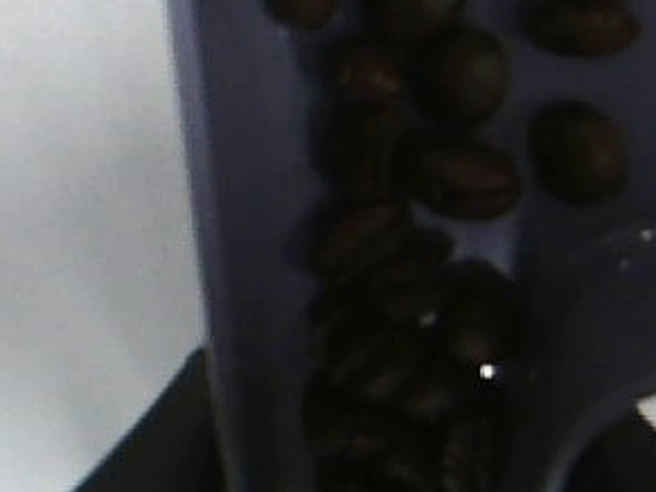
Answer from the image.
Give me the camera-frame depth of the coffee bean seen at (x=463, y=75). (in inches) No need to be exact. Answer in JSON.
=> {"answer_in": 4}
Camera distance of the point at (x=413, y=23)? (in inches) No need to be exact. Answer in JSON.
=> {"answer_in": 4}
